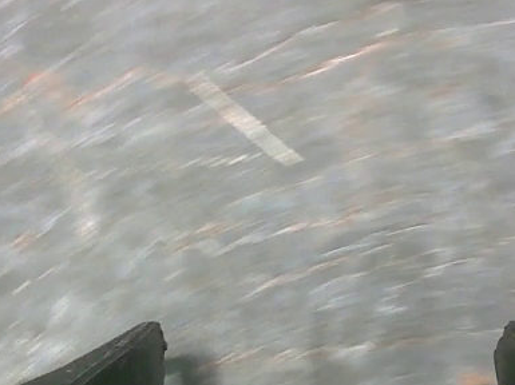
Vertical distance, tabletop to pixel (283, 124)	0.0 cm.
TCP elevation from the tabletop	11.4 cm.
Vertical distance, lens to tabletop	26.3 cm.
